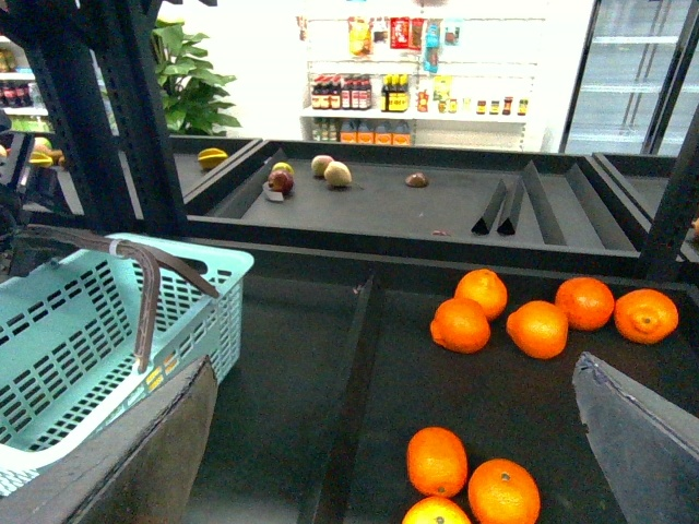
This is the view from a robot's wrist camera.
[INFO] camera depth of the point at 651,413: 7.7 centimetres
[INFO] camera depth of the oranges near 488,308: 74.5 centimetres
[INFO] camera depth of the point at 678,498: 7.2 centimetres
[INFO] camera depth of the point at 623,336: 73.6 centimetres
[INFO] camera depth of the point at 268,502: 51.2 centimetres
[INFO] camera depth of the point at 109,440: 7.2 centimetres
